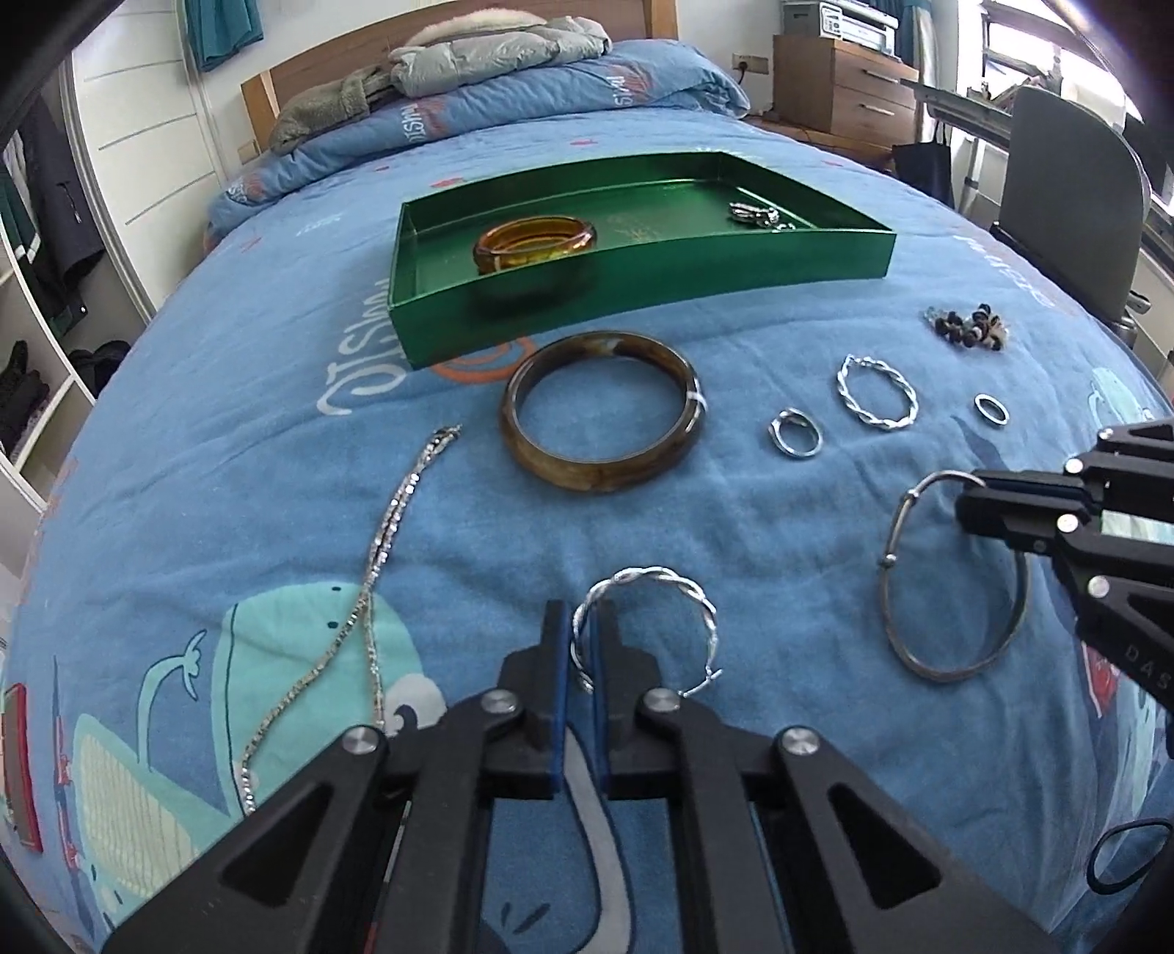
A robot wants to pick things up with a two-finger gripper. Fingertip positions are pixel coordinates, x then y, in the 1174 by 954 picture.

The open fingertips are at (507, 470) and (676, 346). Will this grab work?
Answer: No

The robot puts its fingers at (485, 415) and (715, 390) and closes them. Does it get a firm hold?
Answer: Yes

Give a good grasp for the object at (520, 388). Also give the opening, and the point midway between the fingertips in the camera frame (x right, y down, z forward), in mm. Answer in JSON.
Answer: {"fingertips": [[484, 415], [718, 392]], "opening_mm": 90, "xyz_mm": [7, -35, 166]}

